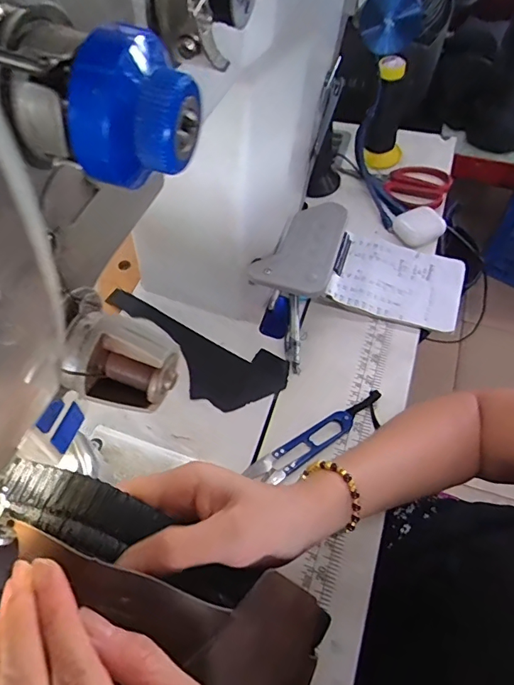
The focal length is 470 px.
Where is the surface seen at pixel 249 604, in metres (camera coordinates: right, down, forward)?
(-0.003, 0.125, 0.223)

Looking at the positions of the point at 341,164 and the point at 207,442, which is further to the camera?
the point at 341,164

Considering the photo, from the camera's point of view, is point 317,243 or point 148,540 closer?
point 148,540

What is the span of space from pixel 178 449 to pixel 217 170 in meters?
0.24

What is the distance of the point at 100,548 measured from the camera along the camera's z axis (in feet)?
0.70

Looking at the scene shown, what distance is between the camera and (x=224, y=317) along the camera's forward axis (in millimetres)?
500

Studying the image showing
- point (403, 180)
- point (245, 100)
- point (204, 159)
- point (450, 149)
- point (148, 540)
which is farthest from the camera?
point (450, 149)

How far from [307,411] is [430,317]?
6.60 inches

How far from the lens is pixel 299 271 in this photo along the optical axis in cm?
40.8

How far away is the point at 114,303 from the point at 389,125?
18.23 inches

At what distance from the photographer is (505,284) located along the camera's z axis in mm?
1877

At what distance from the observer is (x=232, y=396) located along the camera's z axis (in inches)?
17.63

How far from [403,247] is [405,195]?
0.342 feet

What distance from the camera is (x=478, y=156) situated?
2.564 ft

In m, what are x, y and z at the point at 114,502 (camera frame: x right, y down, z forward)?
(-0.067, 0.076, 0.220)

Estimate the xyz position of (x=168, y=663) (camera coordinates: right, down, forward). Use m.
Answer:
(-0.035, 0.129, 0.187)

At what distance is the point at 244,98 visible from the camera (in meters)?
0.28

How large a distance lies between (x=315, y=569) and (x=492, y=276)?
1.78 meters

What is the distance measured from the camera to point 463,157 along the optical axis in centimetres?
79.3

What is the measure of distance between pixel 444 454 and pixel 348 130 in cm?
56.0

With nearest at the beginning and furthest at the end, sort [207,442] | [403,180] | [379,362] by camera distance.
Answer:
[207,442]
[379,362]
[403,180]

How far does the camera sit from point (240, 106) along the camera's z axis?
28.2 cm
